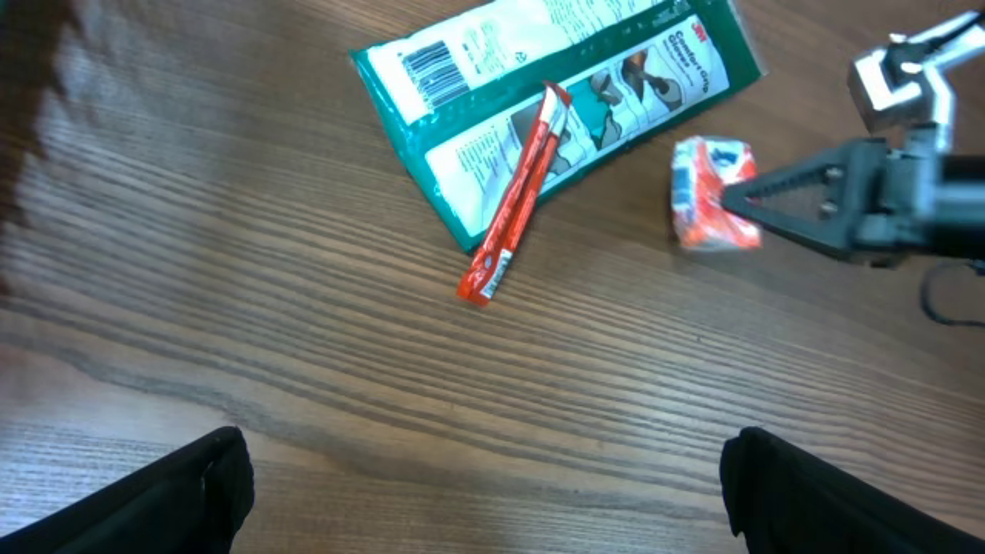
For the barcode seen at x=428, y=63, give the up-or-down offset from the gripper's boresight in the wrist image.
A: up by 56mm B: down by 56mm
A: up by 56mm

How does the arm need to move the fingertips, in the gripper frame, to reach the green packet?
A: left by 114mm; down by 56mm; forward by 322mm B: right by 114mm; up by 56mm; forward by 322mm C: left by 114mm; up by 56mm; forward by 322mm D: right by 114mm; down by 56mm; forward by 322mm
B: right by 114mm; up by 56mm; forward by 322mm

Estimate the left/right move needed to align the gripper with the barcode seen at x=428, y=63.
A: left by 41mm B: right by 41mm
A: left by 41mm

How far does the TCP still need to travel forward to reach the level of the barcode seen at x=428, y=63?
A: 381mm B: 267mm C: 544mm D: 775mm
B: 267mm

